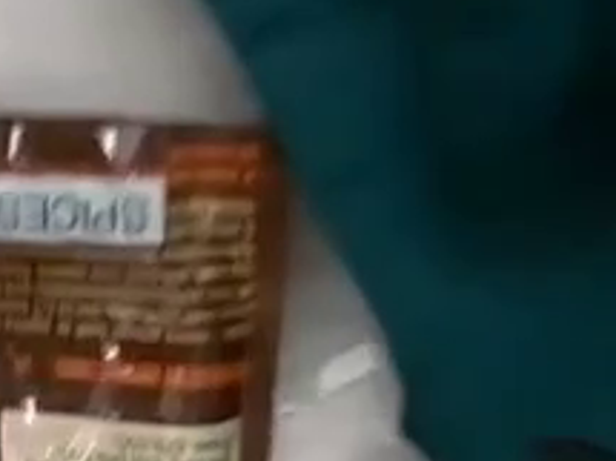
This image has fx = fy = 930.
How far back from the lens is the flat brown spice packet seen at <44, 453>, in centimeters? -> around 14.6 cm
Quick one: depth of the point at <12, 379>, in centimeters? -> around 14.4 cm
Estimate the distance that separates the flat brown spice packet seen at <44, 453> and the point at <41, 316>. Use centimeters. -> around 2.4 cm
